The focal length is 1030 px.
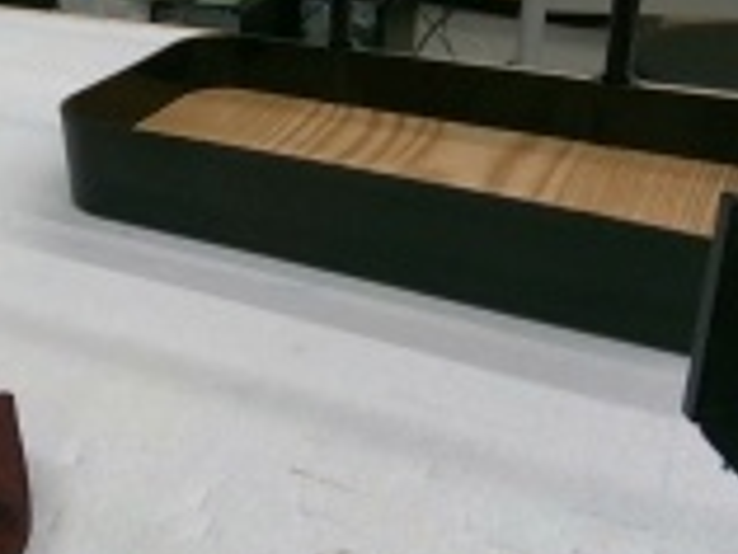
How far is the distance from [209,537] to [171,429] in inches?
1.29

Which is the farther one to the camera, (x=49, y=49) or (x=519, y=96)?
(x=49, y=49)

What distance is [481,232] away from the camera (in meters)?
0.25

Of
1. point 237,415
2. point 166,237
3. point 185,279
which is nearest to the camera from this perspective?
point 237,415

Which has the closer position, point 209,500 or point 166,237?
point 209,500

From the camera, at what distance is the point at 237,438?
0.693 feet

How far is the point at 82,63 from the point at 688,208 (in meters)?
0.25

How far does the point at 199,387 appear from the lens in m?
0.23

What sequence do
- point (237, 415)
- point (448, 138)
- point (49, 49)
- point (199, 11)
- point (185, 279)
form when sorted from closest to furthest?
point (237, 415)
point (185, 279)
point (448, 138)
point (49, 49)
point (199, 11)

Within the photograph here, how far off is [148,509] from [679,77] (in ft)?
3.43

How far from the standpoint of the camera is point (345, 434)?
0.21 meters

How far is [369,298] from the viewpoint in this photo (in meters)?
0.27

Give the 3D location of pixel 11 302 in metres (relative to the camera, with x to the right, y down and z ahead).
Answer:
(-0.091, 0.007, 0.251)

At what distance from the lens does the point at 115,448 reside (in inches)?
8.07

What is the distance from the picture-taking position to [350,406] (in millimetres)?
224

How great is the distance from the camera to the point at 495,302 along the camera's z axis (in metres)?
0.26

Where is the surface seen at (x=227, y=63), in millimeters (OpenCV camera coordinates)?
(-51, -77, 364)

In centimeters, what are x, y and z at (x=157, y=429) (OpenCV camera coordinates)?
(-4.4, 3.2, 21.2)

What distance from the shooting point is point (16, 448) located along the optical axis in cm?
17.9

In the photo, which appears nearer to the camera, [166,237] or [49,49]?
[166,237]

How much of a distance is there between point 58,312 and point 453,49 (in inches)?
95.20

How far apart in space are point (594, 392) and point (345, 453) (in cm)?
5.9
